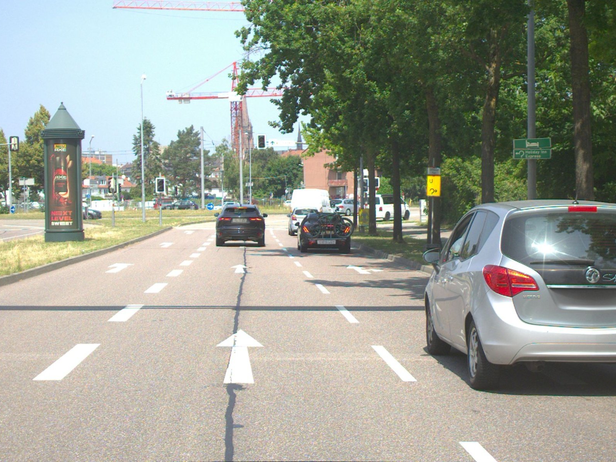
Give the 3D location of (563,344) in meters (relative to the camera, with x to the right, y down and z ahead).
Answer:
(1.89, 0.83, 9.79)

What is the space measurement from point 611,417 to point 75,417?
3.91 meters

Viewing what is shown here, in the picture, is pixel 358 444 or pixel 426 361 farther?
pixel 426 361

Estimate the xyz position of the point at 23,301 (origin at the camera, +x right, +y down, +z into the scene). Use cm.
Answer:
(-445, 110, 2059)

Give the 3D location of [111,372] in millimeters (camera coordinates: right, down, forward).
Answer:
(-1799, 1283, 12039)

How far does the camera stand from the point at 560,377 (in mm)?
10114

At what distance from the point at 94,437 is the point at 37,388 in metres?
2.30

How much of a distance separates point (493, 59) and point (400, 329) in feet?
56.2

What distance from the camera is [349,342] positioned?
14.8m

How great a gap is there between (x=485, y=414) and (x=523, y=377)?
0.40 m

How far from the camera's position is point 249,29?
40.0m

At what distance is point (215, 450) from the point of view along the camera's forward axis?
818cm

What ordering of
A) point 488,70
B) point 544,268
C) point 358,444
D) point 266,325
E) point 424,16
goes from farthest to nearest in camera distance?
point 488,70, point 424,16, point 266,325, point 544,268, point 358,444

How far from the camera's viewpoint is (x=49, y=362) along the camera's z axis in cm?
1274

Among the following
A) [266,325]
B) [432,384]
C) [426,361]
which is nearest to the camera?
[432,384]

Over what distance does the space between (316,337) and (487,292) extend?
15.6 feet

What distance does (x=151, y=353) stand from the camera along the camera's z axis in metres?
13.6

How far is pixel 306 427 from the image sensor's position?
29.7 feet

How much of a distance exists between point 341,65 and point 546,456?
36787 millimetres

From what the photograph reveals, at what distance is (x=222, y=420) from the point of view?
934cm

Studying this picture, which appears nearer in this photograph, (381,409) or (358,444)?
(358,444)

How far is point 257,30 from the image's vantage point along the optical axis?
40.0m

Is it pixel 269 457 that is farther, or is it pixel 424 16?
pixel 424 16
